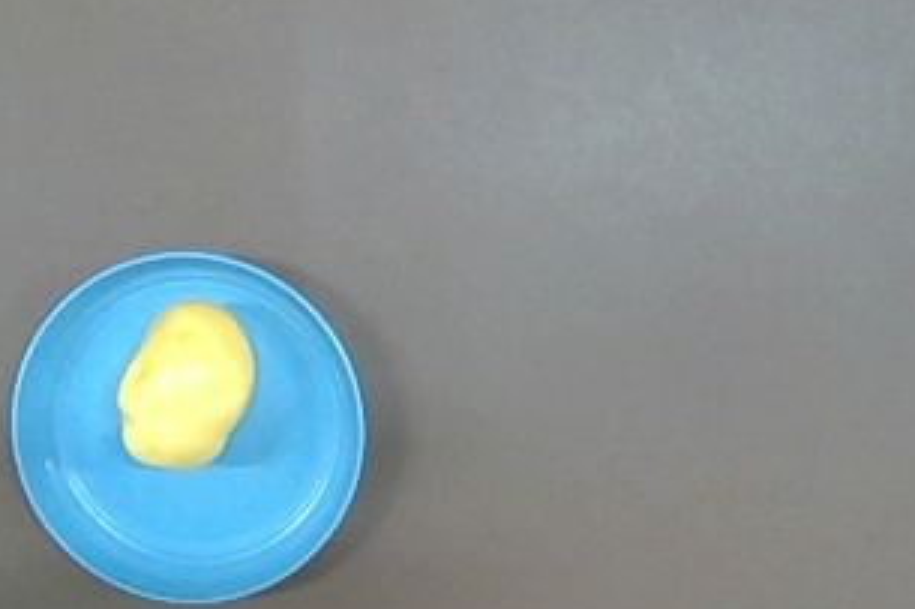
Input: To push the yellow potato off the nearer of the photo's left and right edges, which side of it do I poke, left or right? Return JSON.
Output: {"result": "right"}
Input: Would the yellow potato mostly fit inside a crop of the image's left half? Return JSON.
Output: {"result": "yes"}
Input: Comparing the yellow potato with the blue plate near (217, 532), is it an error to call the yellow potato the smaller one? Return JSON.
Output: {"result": "no"}
